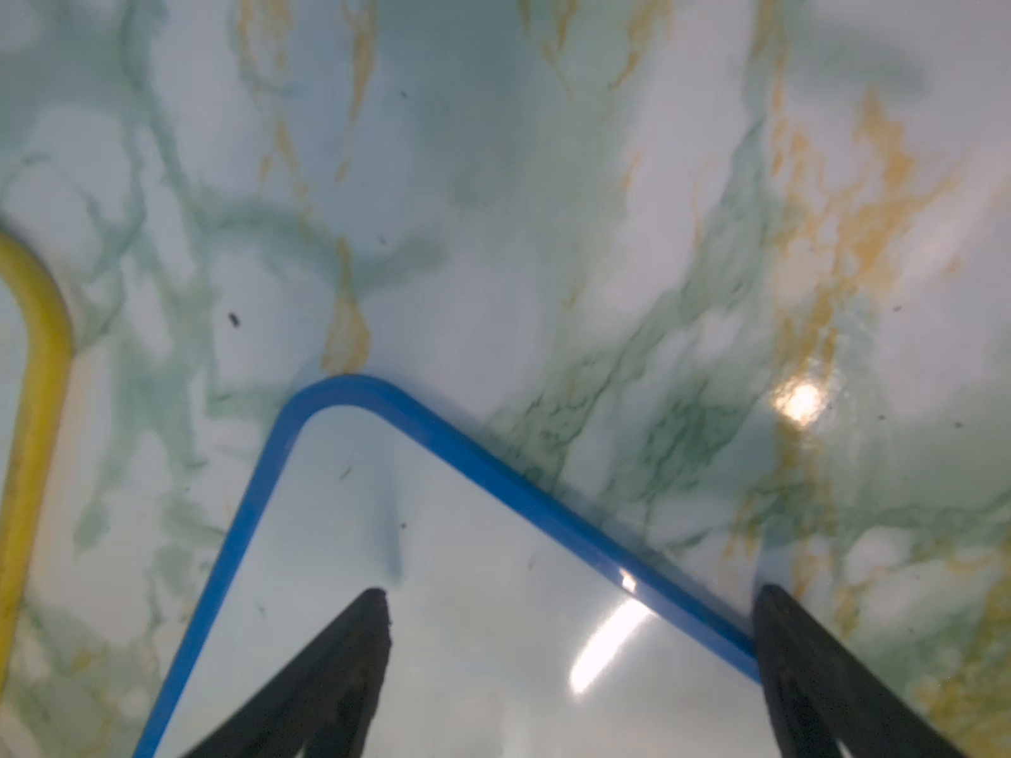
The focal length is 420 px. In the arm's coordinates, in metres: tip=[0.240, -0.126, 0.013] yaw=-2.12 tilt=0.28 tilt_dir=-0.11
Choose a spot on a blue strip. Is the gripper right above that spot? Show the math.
Blue strip: at (369, 393)
Where the gripper would land: (558, 599)
Offset right in the picture ≈ -0.042 m
Offset up in the picture ≈ 0.046 m
Picture right, in the arm's axes = (cos(yaw), sin(yaw)) = (cos(-2.12), sin(-2.12)) = (-0.522, -0.853)
Picture up, in the arm's axes = (-sin(yaw), cos(yaw)) = (0.853, -0.522)
Move = offset right × picture right + offset up × picture up = -0.042 × (-0.522, -0.853) + 0.046 × (0.853, -0.522) = (0.061, 0.012) m
Target = tip + move = (0.240, -0.126) + (0.061, 0.012) = (0.301, -0.114) m
Length of the move = √(0.061² + 0.012²) = 0.062 m
Lined up (within 0.02 m)? 0.062 ≥ 0.02, so no
